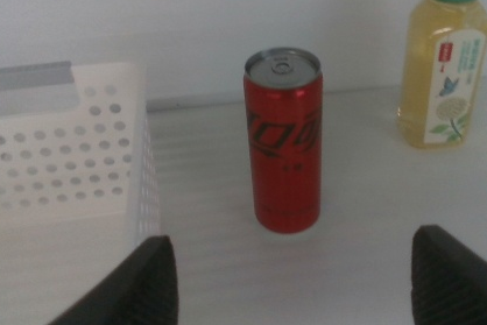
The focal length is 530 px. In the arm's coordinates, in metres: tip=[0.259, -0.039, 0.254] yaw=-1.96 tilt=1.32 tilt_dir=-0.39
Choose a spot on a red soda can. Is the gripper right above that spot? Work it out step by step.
Red soda can: pixel (283, 142)
Spot straight below the gripper: below the picture
Offset right in the picture: about -0.002 m
Offset up in the picture: about 0.210 m
Picture right, in the arm's axes = (cos(yaw), sin(yaw)) = (cos(-1.96), sin(-1.96)) = (-0.379, -0.925)
Picture up, in the arm's axes = (-sin(yaw), cos(yaw)) = (0.925, -0.379)
Move = offset right * picture right + offset up * picture up = -0.002 * (-0.379, -0.925) + 0.210 * (0.925, -0.379) = (0.195, -0.078) m
Target = tip + move = (0.259, -0.039) + (0.195, -0.078) = (0.454, -0.117) m
Distance to move = sqrt(0.195^2 + (-0.078)^2) = 0.210 m
Lined up (within 0.02 m)? 0.210 >= 0.02, so no
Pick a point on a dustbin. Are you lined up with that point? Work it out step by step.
Dustbin: pixel (47, 146)
Spot straight below the gripper: below the picture
Offset right in the picture: about -0.185 m
Offset up in the picture: about 0.251 m
Picture right, in the arm's axes = (cos(yaw), sin(yaw)) = (cos(-1.96), sin(-1.96)) = (-0.379, -0.925)
Picture up, in the arm's axes = (-sin(yaw), cos(yaw)) = (0.925, -0.379)
Move = offset right * picture right + offset up * picture up = -0.185 * (-0.379, -0.925) + 0.251 * (0.925, -0.379) = (0.302, 0.076) m
Target = tip + move = (0.259, -0.039) + (0.302, 0.076) = (0.561, 0.037) m
Distance to move = sqrt(0.302^2 + 0.076^2) = 0.311 m
Lined up (within 0.02 m)? 0.311 >= 0.02, so no
